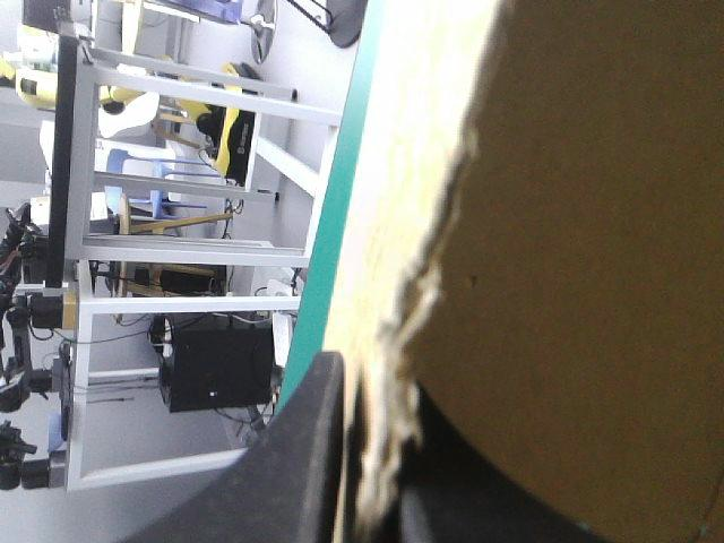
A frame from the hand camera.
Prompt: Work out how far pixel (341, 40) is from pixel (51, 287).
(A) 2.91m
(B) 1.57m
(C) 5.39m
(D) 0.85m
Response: B

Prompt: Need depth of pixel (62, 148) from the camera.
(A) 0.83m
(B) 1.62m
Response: B

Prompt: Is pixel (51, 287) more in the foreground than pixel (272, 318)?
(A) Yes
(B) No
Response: A

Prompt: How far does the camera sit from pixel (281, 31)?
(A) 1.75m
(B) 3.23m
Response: B

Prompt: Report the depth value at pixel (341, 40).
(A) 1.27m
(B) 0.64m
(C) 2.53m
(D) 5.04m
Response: C

